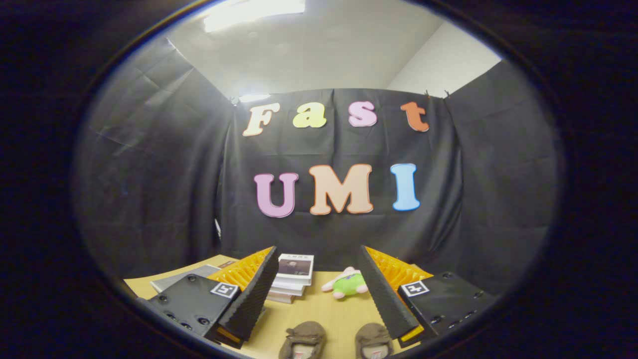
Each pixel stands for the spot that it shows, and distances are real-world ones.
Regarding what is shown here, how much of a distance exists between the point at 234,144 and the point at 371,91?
1.196 m

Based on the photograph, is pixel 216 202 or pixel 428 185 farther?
pixel 216 202

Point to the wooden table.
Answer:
(323, 309)

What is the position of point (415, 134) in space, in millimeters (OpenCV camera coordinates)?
(632, -402, 933)

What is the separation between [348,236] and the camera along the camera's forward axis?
916 millimetres

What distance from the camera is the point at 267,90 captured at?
1.550 metres

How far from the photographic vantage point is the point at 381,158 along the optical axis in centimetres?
95.7

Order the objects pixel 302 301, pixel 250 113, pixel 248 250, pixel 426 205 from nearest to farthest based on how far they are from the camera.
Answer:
pixel 302 301, pixel 426 205, pixel 248 250, pixel 250 113

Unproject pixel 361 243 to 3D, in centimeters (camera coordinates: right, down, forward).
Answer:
(22.5, 39.0, 89.4)

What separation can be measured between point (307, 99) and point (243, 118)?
578 mm

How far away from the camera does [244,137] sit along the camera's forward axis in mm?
1138

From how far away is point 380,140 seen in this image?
97.5cm

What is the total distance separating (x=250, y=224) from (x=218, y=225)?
275 millimetres

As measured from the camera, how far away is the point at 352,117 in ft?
3.379

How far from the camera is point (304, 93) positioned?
1.137 metres

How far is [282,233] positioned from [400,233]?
0.729 meters

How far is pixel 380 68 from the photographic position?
133.3 centimetres

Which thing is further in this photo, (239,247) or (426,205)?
(239,247)
